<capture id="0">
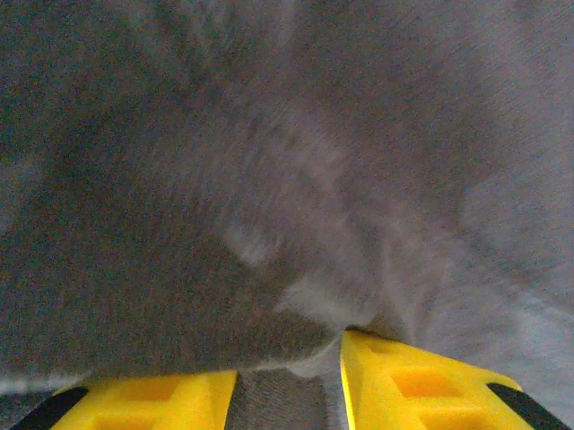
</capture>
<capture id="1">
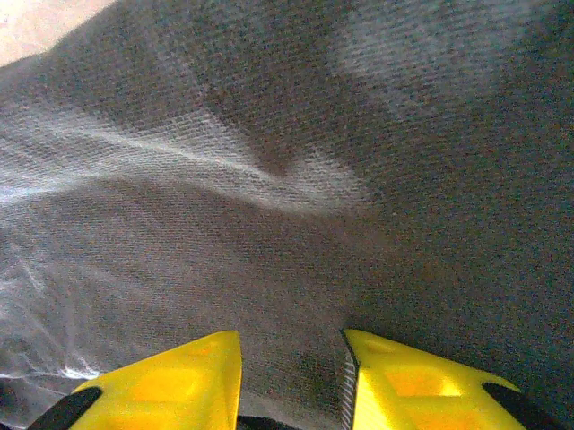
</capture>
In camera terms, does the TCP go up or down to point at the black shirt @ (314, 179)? Up from the camera's view.
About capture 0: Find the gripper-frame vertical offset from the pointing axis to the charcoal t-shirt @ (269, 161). Should be 5.0 cm up.
